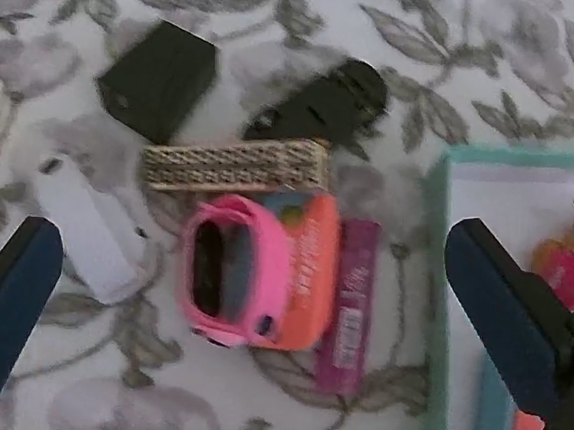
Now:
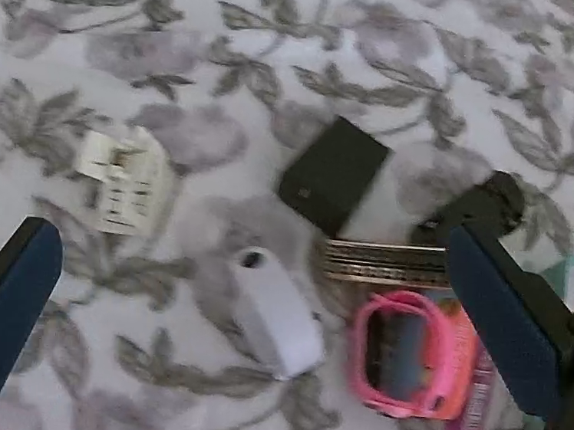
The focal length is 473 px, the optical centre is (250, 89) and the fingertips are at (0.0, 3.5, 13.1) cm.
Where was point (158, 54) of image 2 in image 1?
out of view
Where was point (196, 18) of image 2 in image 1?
out of view
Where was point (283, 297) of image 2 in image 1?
[81, 206]
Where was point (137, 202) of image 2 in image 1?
out of view
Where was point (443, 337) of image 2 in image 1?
[271, 245]
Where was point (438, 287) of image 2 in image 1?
[269, 189]
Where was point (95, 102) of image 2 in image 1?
out of view
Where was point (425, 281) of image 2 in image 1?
[251, 182]
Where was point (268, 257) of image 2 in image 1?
[65, 163]
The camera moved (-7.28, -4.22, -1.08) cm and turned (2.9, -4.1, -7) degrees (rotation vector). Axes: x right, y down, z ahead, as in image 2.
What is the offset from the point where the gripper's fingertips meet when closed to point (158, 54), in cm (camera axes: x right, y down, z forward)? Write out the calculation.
In image 1: out of view, so can't triangulate
Depth ≈ 29.2 cm
Right of the camera ≈ -5.8 cm
Down from the camera ≈ -2.3 cm
From the fingertips = (right, down, depth) - fingertips = (-5.8, -2.3, 29.2) - (0.0, 3.5, 13.1) = (-5.8, -5.8, 16.1) cm
Would the fingertips close on that exact spot? no
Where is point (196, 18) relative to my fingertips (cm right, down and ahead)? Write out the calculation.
In image 1: out of view, so can't triangulate
Depth ≈ 32.1 cm
Right of the camera ≈ -3.8 cm
Down from the camera ≈ -4.9 cm
From the fingertips = (right, down, depth) - fingertips = (-3.8, -4.9, 32.1) - (0.0, 3.5, 13.1) = (-3.8, -8.4, 19.0) cm
Would the fingertips close on that exact spot? no
